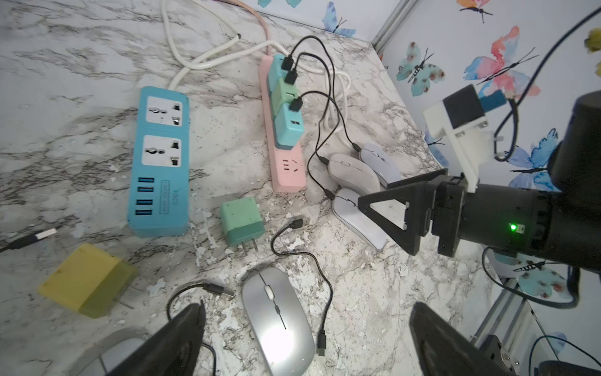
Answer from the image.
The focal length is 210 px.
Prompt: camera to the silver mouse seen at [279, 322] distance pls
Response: Close to 22.4 centimeters.

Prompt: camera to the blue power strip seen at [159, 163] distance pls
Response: Close to 21.8 centimeters.

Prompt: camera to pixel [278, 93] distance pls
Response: Close to 28.8 centimeters.

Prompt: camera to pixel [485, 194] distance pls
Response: Close to 18.9 centimeters.

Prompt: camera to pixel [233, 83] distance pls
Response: Close to 34.2 centimeters.

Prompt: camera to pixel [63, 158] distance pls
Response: Close to 20.9 centimeters.

